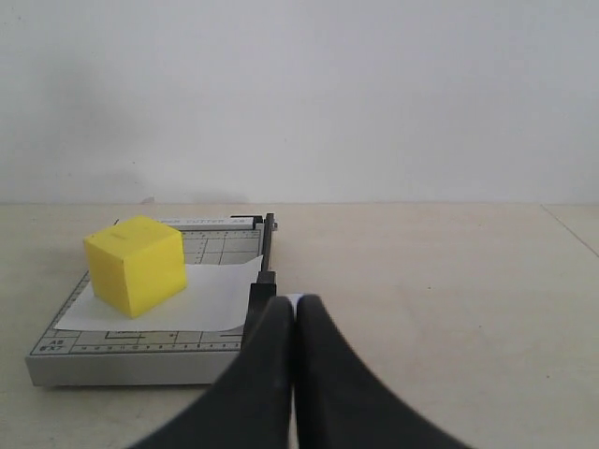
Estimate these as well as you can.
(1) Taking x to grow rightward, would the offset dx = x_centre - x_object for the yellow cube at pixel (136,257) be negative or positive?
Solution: positive
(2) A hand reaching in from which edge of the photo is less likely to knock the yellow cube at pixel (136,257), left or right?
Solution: right
